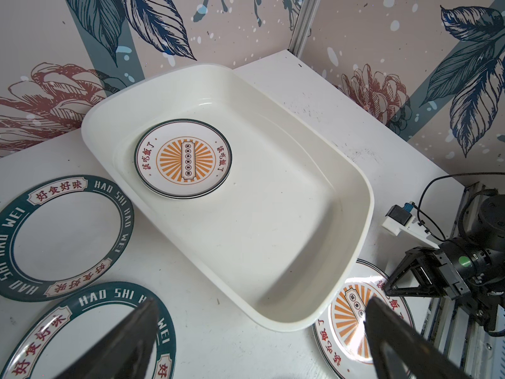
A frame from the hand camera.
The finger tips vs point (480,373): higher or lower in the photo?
higher
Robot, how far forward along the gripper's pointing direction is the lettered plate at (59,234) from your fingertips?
19.8 cm
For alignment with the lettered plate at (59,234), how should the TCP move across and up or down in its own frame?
30.2 cm to the left, then 11.9 cm down
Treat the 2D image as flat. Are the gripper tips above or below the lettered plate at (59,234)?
below
